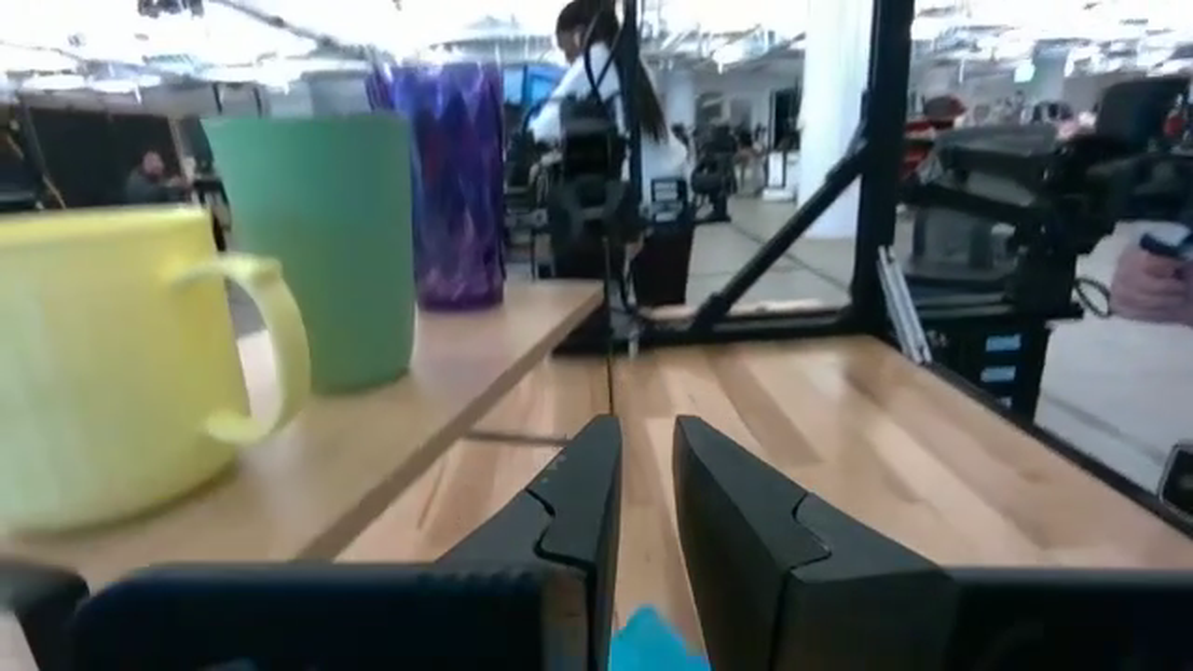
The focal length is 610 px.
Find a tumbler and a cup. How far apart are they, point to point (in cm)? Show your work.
Tumbler: pixel (444, 178), depth ≈ 37.8 cm
Cup: pixel (319, 245), depth ≈ 25.3 cm
Offset in the image plane ≈ 6.5 cm
Depth offset = 37.8 - 25.3 = 12.5 cm
Total distance = sqrt(offset in the image plane^2 + depth offset^2) = sqrt(6.5^2 + 12.5^2) = 14.1 cm
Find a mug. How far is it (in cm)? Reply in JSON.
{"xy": [112, 364], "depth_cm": 17.0}
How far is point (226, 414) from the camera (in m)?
0.20
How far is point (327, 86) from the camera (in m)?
4.90
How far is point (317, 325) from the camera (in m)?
0.26
